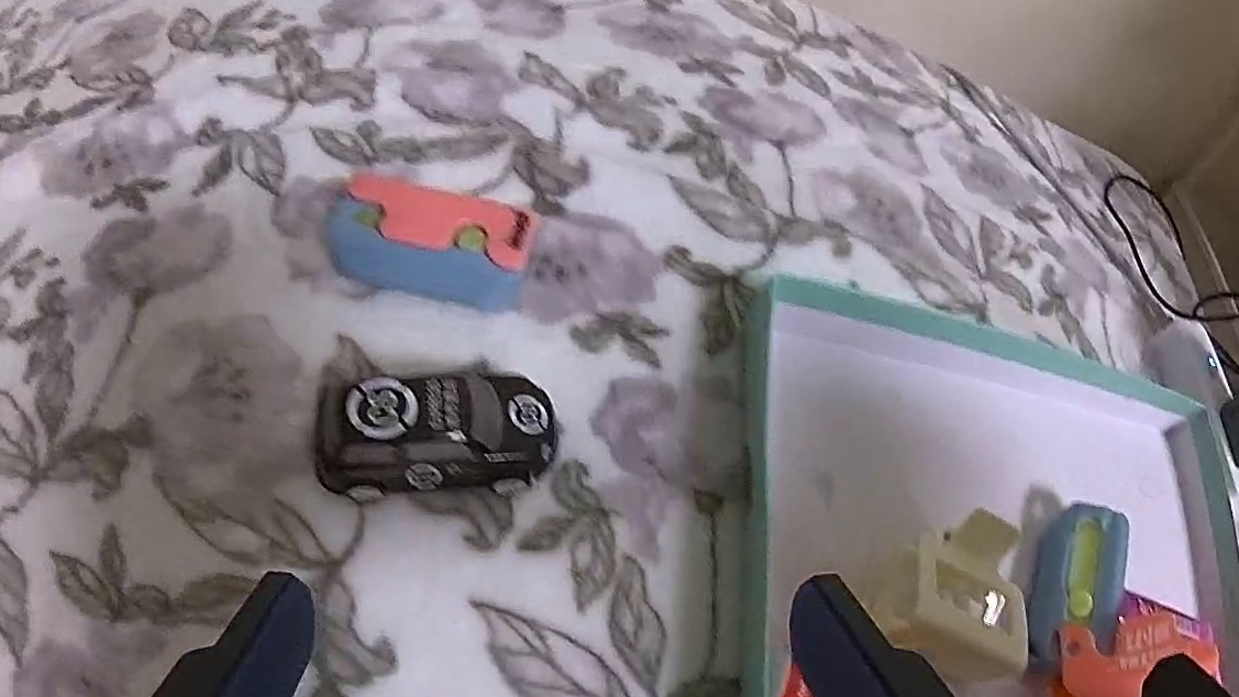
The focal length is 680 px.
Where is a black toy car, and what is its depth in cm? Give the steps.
Location: (437, 434)
Edges: (314, 440), (557, 425)
Apparent span = sqrt((557 - 314)**2 + (440 - 425)**2) = 243 px
Physical span ~ 7.2 cm
Distance = focal length * physical span / apparent span = 680 * 7.2 / 243 = 20.1 cm
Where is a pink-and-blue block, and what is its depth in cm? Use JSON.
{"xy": [437, 239], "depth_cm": 22.3}
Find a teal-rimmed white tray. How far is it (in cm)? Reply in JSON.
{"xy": [767, 480], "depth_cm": 18.5}
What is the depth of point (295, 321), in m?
0.223
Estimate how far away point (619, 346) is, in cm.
23.5
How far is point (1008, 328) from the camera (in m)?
0.270
